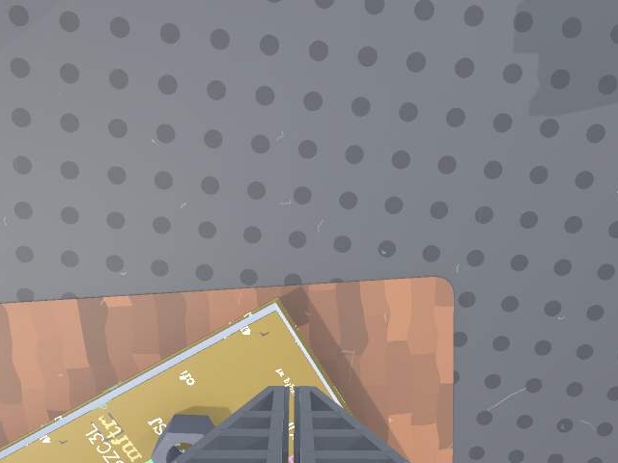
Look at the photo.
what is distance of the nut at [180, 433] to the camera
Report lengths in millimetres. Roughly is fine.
230 mm.
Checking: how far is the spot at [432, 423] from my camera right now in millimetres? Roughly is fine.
263 mm.
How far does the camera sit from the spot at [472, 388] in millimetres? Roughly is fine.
259 mm.
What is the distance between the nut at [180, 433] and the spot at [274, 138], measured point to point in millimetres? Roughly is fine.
130 mm.
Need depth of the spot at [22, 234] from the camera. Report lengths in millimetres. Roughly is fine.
238 mm.
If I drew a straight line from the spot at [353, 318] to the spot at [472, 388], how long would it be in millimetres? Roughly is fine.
67 mm.
